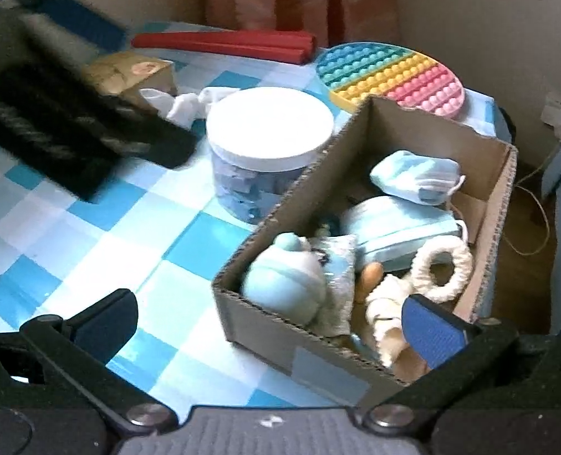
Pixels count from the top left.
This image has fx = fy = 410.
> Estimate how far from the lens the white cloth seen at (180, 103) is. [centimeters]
38.6 centimeters
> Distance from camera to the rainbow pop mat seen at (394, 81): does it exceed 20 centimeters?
yes
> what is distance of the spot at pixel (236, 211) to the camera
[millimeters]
331 millimeters
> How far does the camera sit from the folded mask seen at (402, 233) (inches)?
10.8 inches
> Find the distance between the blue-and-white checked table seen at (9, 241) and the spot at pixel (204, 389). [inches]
8.6 inches
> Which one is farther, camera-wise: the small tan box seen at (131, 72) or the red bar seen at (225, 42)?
the red bar
